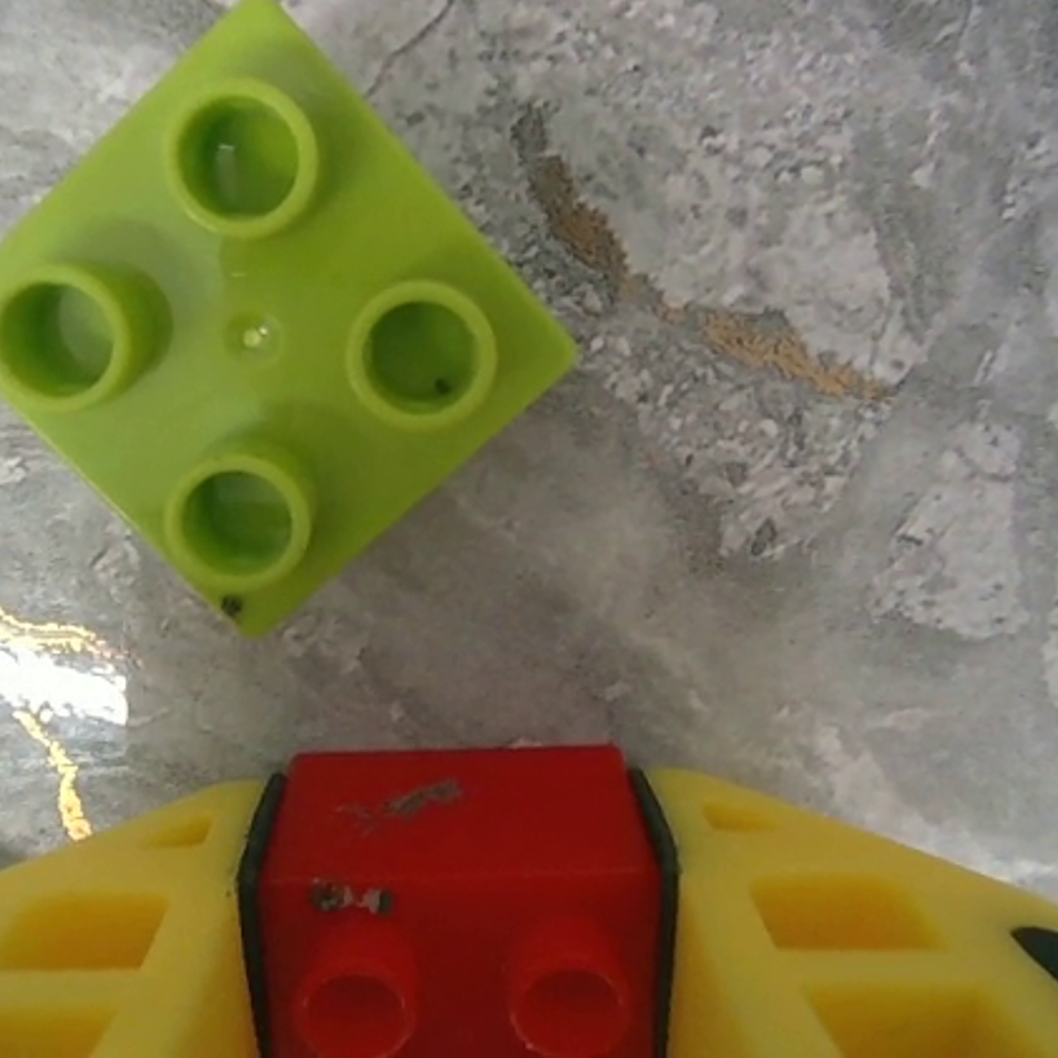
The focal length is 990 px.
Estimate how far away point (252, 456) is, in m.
0.063
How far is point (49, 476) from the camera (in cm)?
8.7
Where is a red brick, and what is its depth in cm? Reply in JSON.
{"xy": [443, 855], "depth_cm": 7.8}
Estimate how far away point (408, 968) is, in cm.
7.4
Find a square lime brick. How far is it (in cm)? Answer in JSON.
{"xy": [257, 380], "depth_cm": 6.6}
